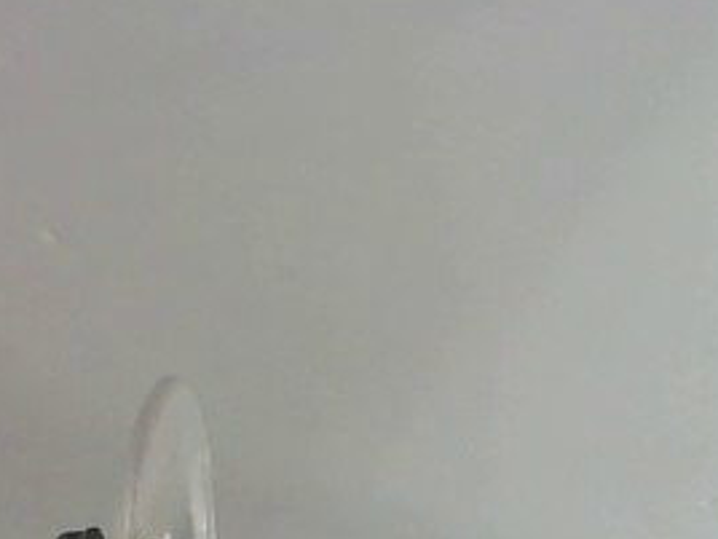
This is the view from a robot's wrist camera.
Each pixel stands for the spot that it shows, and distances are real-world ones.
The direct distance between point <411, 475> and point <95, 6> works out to 23.0 cm.
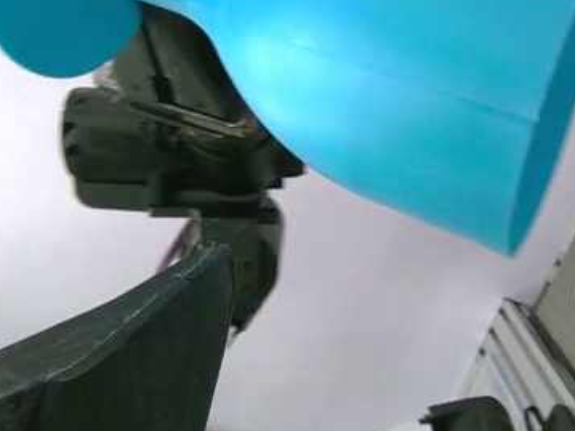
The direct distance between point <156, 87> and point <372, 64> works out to 18.1 cm.
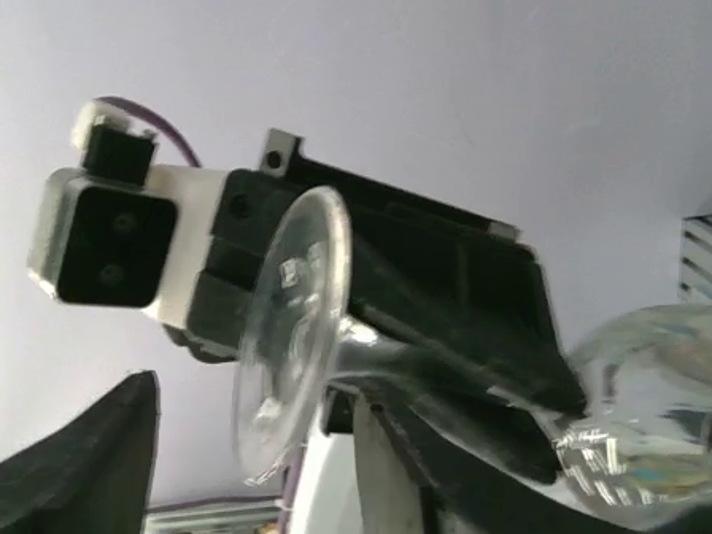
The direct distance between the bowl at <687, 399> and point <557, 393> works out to 4.3 cm.
